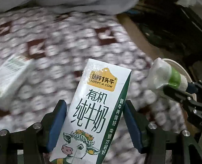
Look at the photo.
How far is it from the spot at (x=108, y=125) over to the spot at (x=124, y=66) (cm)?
About 18.3 centimetres.
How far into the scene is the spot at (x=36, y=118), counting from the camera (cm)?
Roughly 18.1 centimetres.
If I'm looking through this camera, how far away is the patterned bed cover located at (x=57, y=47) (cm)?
I'd estimate 24.6 centimetres.
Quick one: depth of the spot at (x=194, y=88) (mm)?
About 167 millimetres from the camera.
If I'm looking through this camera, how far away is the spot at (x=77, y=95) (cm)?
Looks like 11.5 centimetres.
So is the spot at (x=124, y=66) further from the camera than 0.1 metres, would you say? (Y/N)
Y
